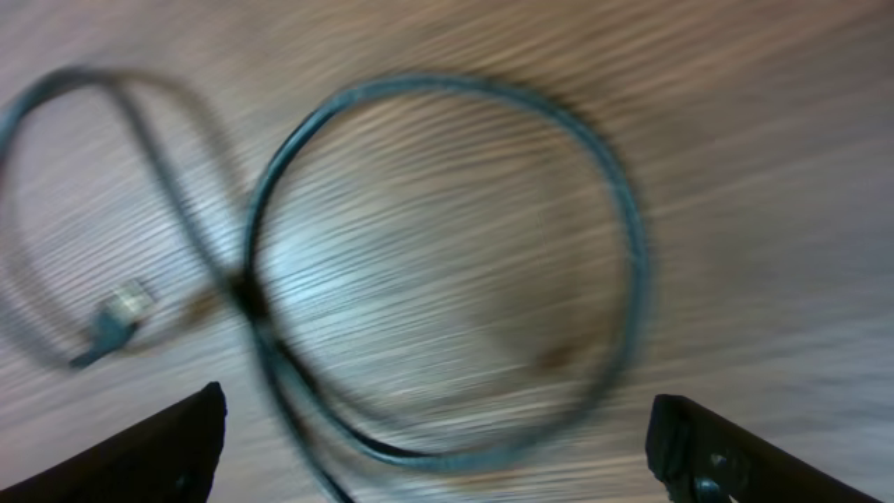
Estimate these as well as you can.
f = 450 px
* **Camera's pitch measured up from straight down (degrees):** 18
